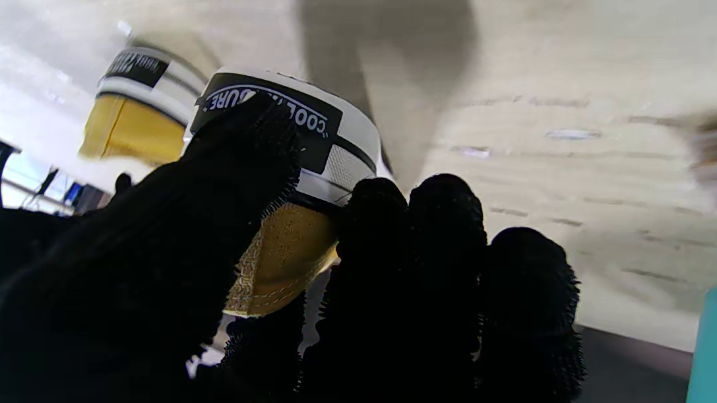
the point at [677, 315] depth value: 311 mm.
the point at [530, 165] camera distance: 185 mm.
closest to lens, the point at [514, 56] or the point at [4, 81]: The point at [514, 56].
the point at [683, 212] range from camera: 180 mm.
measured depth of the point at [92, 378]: 47 mm.
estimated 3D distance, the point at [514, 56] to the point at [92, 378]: 142 mm.
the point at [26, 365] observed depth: 45 mm.
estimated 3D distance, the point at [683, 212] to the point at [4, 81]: 560 mm.
